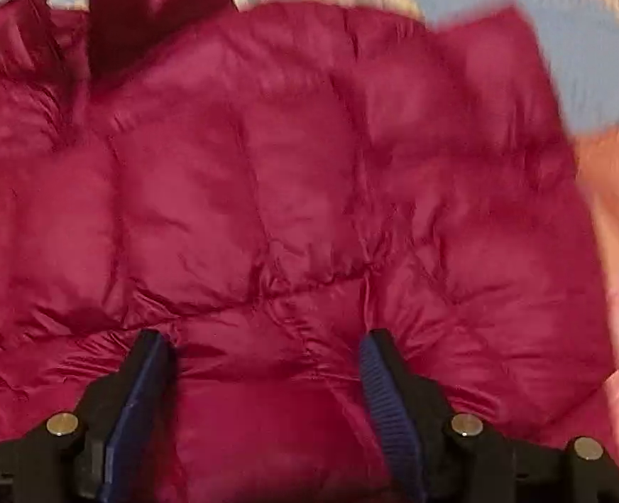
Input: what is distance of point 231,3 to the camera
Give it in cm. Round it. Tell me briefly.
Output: Around 25 cm.
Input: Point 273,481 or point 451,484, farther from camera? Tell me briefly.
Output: Farther: point 273,481
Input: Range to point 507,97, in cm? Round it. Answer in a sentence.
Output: I'd estimate 16 cm.
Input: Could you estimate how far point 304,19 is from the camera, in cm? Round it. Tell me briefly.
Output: 22 cm from the camera.
